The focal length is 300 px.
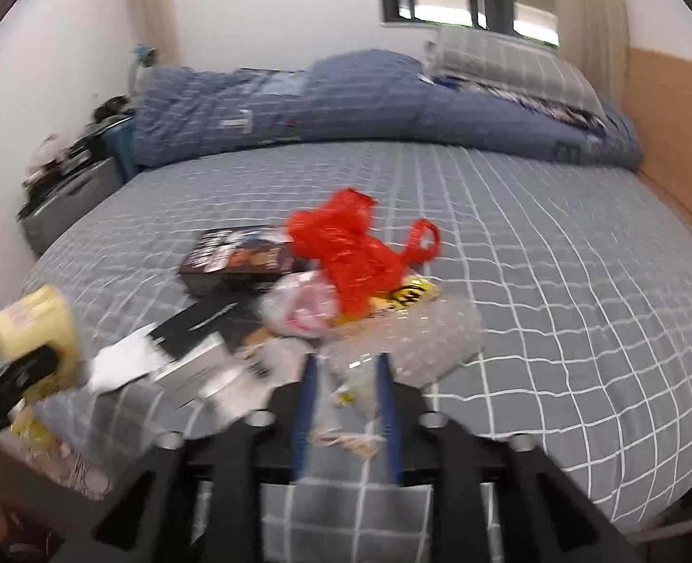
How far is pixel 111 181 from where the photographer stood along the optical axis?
83.1cm

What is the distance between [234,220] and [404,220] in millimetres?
292

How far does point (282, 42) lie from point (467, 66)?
29.88 inches

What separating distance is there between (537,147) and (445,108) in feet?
1.042

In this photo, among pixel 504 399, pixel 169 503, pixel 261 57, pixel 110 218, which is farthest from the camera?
pixel 261 57

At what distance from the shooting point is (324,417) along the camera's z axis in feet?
0.684

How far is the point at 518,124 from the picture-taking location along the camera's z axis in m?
0.689

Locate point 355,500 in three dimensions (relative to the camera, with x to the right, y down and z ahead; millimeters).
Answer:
(6, 149, 161)

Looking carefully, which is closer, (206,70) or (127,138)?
(127,138)

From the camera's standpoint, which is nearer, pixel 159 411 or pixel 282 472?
pixel 282 472

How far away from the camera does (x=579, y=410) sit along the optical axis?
7.28 inches

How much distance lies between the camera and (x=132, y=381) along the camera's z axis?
0.236 meters

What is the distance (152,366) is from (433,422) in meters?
0.238

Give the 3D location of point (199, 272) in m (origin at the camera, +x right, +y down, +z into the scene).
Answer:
(-0.167, -0.011, 0.307)

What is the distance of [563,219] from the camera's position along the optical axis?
42.4 cm

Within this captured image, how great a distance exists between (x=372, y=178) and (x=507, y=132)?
0.494m

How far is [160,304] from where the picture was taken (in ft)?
1.080

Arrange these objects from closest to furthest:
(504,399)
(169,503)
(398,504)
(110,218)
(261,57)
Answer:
(169,503) < (398,504) < (504,399) < (110,218) < (261,57)

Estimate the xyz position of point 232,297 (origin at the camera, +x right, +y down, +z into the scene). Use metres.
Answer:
(-0.117, 0.015, 0.287)

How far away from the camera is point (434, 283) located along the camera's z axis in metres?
0.323

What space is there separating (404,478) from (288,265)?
0.257 meters

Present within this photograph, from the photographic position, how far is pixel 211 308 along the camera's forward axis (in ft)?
0.884
